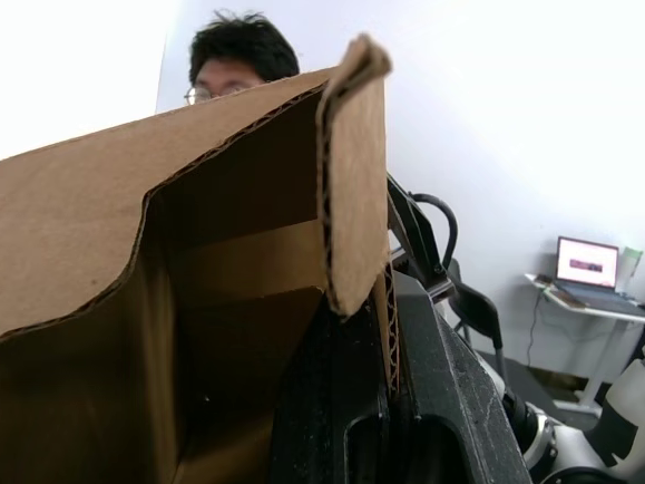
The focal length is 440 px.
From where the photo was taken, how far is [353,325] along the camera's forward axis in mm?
70

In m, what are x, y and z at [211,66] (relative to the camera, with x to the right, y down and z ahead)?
(-0.212, -0.335, 0.840)

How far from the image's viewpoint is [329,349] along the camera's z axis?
6.7 cm

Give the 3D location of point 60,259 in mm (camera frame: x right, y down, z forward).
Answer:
(-41, 3, 68)

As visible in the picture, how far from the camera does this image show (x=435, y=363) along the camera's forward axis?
6.6 centimetres

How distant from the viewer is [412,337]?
7.0cm

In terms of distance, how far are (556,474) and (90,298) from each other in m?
0.385

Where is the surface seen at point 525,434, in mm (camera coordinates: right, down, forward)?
(160, 152, 341)

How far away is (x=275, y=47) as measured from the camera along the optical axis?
84.1 centimetres

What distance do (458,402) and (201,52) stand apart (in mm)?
914

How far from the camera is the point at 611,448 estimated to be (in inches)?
13.41

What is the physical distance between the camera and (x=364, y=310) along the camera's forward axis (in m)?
0.071

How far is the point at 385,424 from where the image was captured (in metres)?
0.061

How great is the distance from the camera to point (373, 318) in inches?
2.78

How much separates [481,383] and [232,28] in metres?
0.891
